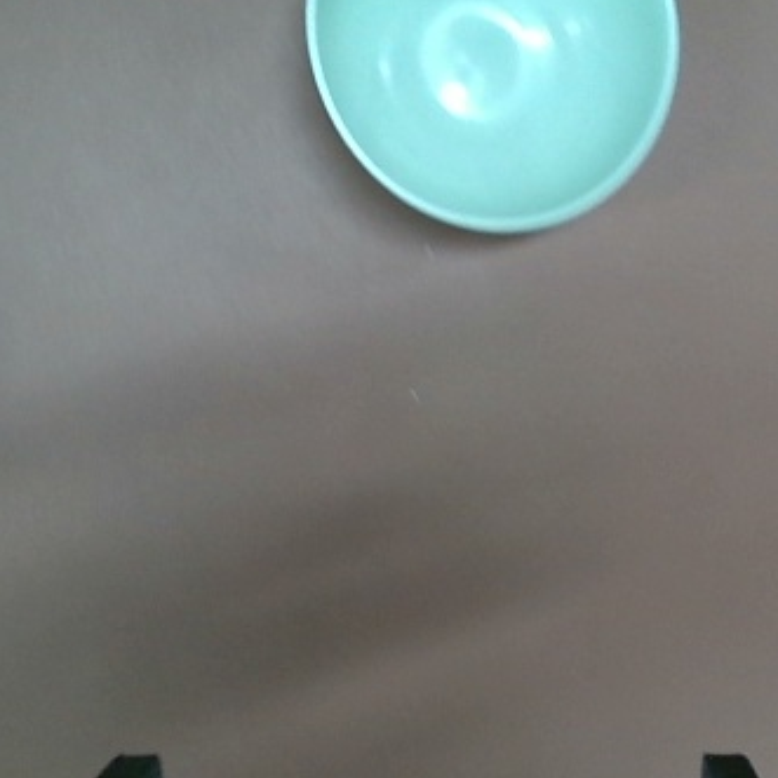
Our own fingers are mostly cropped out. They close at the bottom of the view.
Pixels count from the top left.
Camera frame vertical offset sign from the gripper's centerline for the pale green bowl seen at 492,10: Up
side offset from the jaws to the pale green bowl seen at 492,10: Right by 0.010 m
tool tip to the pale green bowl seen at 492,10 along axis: 0.215 m
